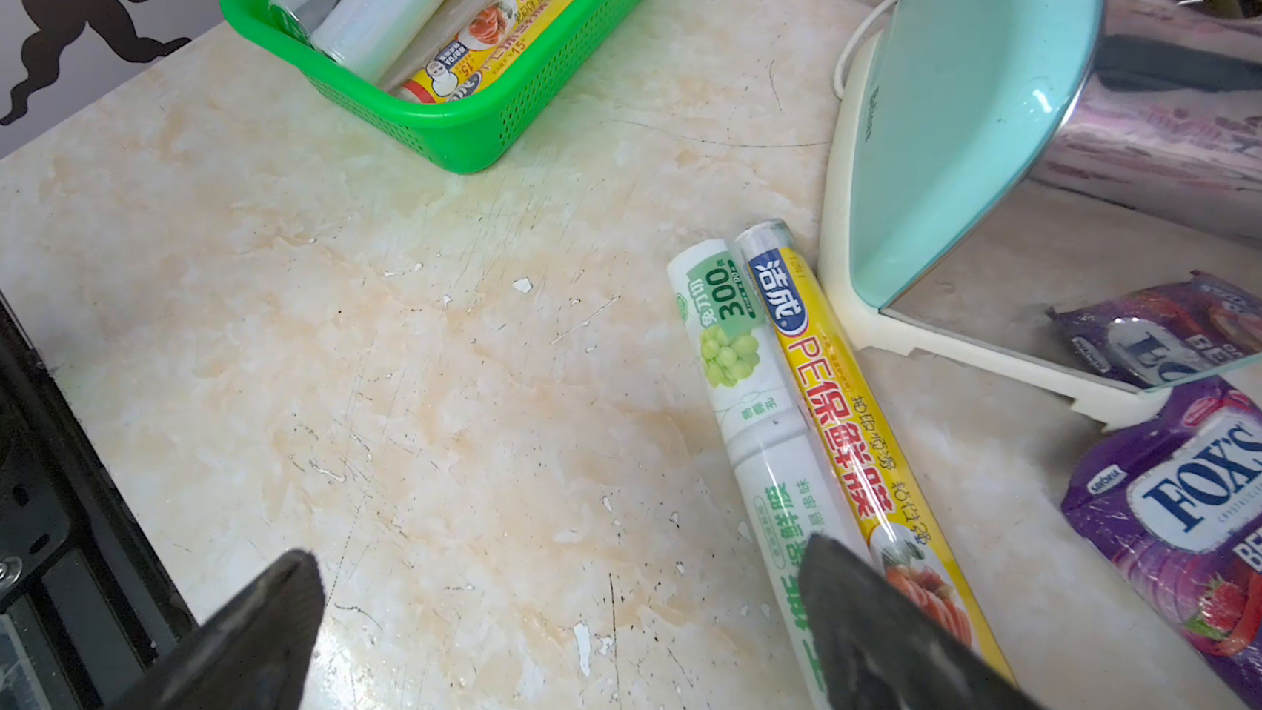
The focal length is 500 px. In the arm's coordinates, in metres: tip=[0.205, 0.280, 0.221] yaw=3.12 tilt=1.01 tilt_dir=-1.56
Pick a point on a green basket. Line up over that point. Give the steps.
Green basket: at (465, 130)
Spot straight below the gripper: (580, 598)
Offset right in the image ≈ -0.074 m
Offset up in the image ≈ 0.255 m
Image right, in the arm's axes = (cos(yaw), sin(yaw)) = (cos(3.12), sin(3.12)) = (-1.000, 0.022)
Image up, in the arm's axes = (-sin(yaw), cos(yaw)) = (-0.022, -1.000)
Move = offset right × image right + offset up × image up = -0.074 × (-1.000, 0.022) + 0.255 × (-0.022, -1.000) = (0.068, -0.257) m
New position = tip + move = (0.205, 0.280) + (0.068, -0.257) = (0.273, 0.023) m
Length of the move = √(0.068² + (-0.257)²) = 0.266 m
Lined up already (within 0.02 m)? 0.266 ≥ 0.02, so no
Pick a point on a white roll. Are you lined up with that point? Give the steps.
White roll: at (742, 384)
Spot straight below the gripper: (580, 598)
Offset right in the image ≈ 0.091 m
Offset up in the image ≈ 0.095 m
Image right, in the arm's axes = (cos(yaw), sin(yaw)) = (cos(3.12), sin(3.12)) = (-1.000, 0.022)
Image up, in the arm's axes = (-sin(yaw), cos(yaw)) = (-0.022, -1.000)
Move = offset right × image right + offset up × image up = 0.091 × (-1.000, 0.022) + 0.095 × (-0.022, -1.000) = (-0.093, -0.093) m
New position = tip + move = (0.205, 0.280) + (-0.093, -0.093) = (0.112, 0.187) m
Length of the move = √((-0.093)² + (-0.093)²) = 0.132 m
Lined up (within 0.02 m)? 0.132 ≥ 0.02, so no
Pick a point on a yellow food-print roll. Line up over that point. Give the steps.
Yellow food-print roll: at (519, 6)
Spot straight below the gripper: (580, 598)
Offset right in the image ≈ -0.047 m
Offset up in the image ≈ 0.414 m
Image right, in the arm's axes = (cos(yaw), sin(yaw)) = (cos(3.12), sin(3.12)) = (-1.000, 0.022)
Image up, in the arm's axes = (-sin(yaw), cos(yaw)) = (-0.022, -1.000)
Move = offset right × image right + offset up × image up = -0.047 × (-1.000, 0.022) + 0.414 × (-0.022, -1.000) = (0.038, -0.415) m
New position = tip + move = (0.205, 0.280) + (0.038, -0.415) = (0.243, -0.135) m
Length of the move = √(0.038² + (-0.415)²) = 0.417 m
Lined up already (within 0.02 m)? 0.417 ≥ 0.02, so no
